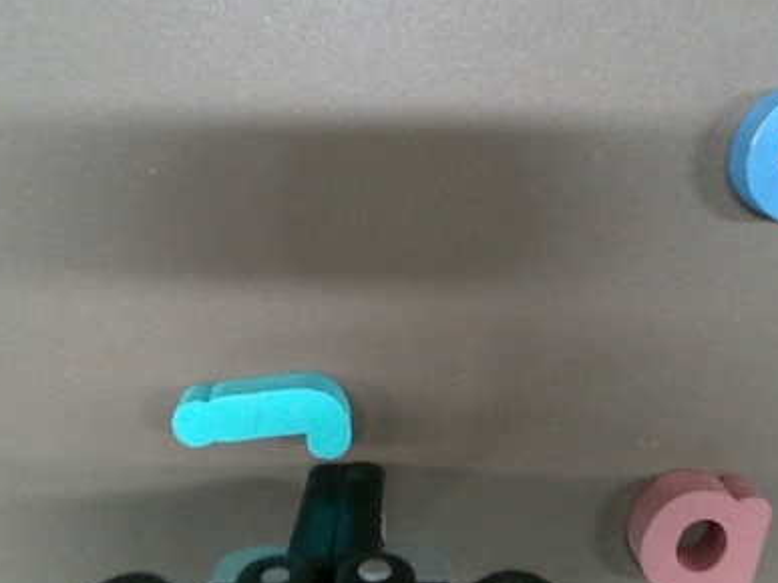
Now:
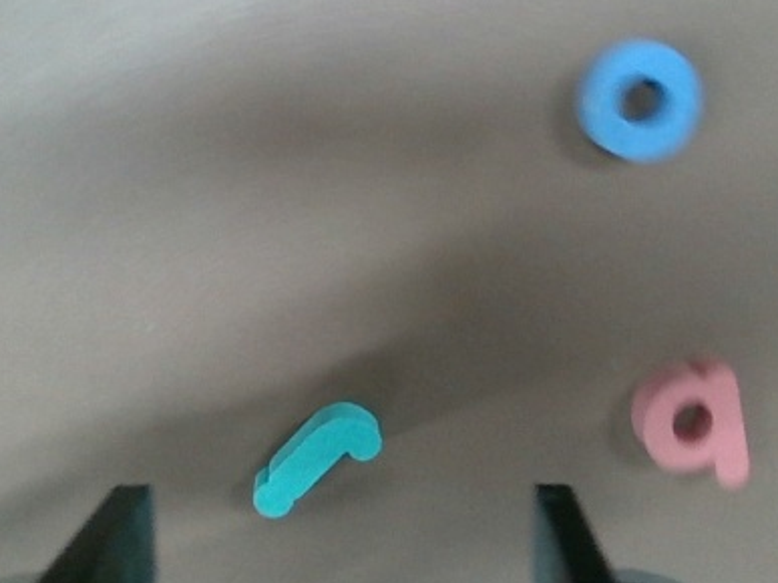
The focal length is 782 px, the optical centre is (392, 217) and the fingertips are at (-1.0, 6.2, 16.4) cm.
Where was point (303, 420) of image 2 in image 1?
[272, 372]
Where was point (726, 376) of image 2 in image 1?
[761, 508]
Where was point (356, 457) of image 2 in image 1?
[313, 446]
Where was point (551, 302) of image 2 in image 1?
[606, 346]
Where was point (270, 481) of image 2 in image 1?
[204, 406]
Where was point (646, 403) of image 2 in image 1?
[659, 502]
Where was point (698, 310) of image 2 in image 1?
[760, 421]
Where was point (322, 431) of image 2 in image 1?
[287, 394]
